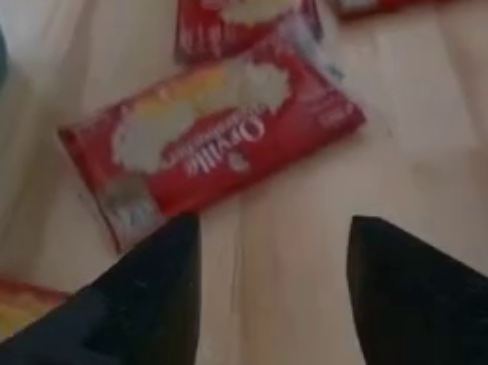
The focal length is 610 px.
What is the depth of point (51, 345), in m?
0.061
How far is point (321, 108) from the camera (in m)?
0.361
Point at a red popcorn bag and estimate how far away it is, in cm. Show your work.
Pixel: (193, 140)
Endpoints: (89, 190), (332, 66)
Size in the image = sqrt((332 - 89)^2 + (190 - 66)^2) = 273 px
True size: about 16.8 cm
Distance from the camera = focal length * true size / size in the image = 610 * 16.8 / 273 = 37.5 cm
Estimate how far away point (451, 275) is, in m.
0.080
